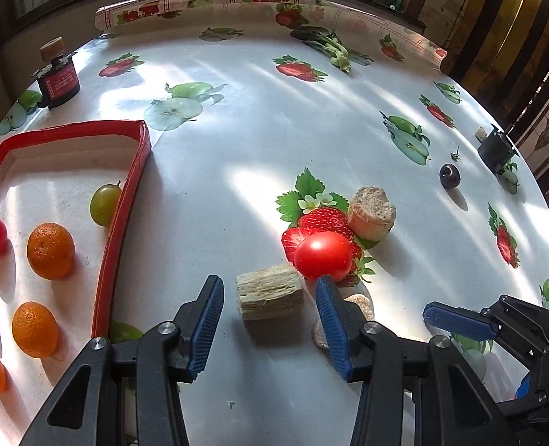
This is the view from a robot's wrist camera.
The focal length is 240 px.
> How far off is the spot at pixel 106,66 from the spot at pixel 260,233, in centimetres? Roughly is fine.
37 centimetres
> how far is it the spot at pixel 357,297 to the spot at pixel 182,76
Use centimetres. Roughly is fine.
30 centimetres
> The spot at pixel 260,233 — depth, in centimetres? Roughly is fine.
16 centimetres
> The spot at pixel 166,282 and the spot at pixel 182,76: which is further from the camera?
The spot at pixel 182,76
